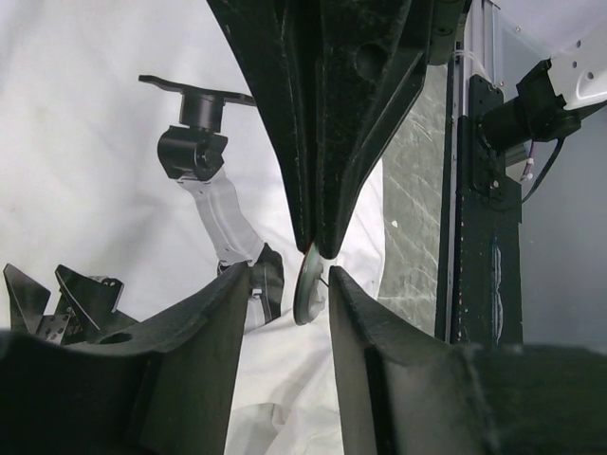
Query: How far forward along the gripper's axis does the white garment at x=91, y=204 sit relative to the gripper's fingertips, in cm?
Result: 11.6 centimeters.
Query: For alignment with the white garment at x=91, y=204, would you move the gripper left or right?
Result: Left.
